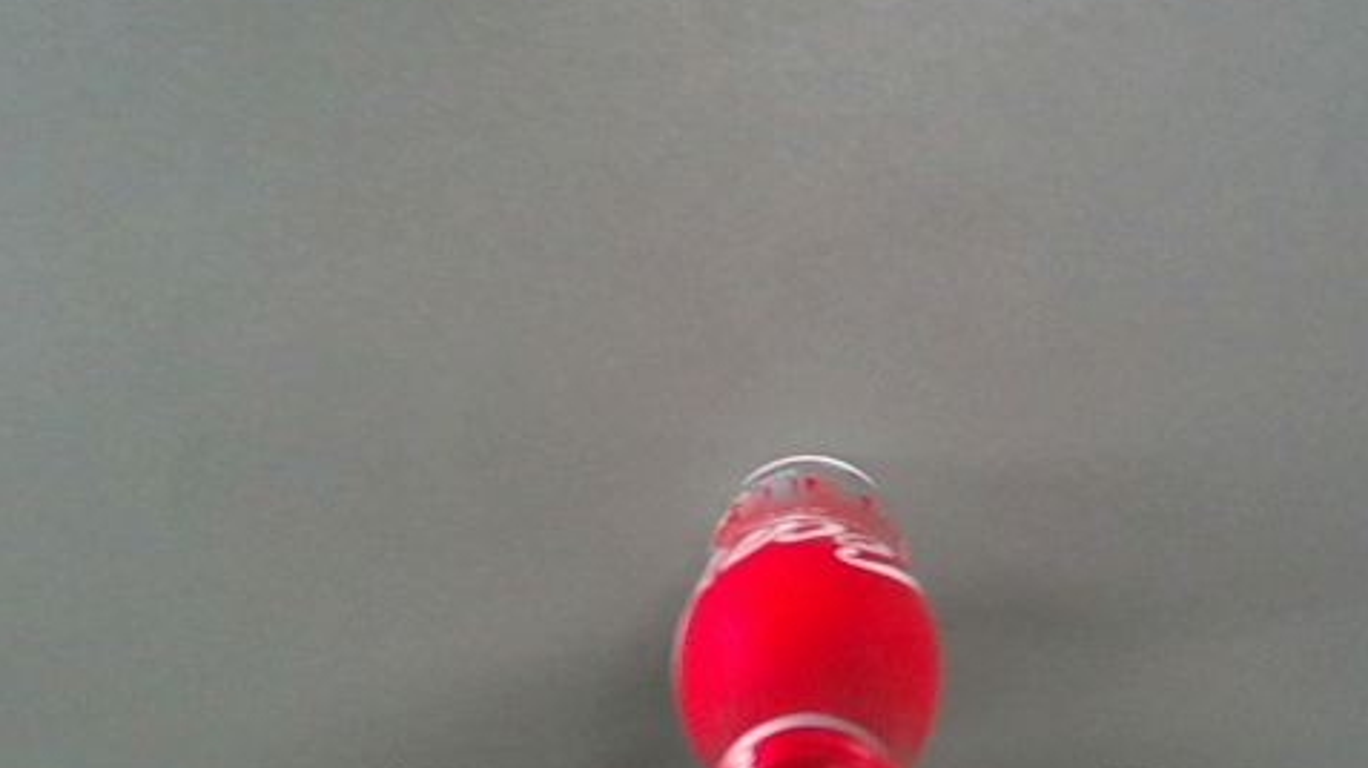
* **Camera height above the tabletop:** 31.6 cm
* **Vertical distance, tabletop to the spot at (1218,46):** 0.0 cm
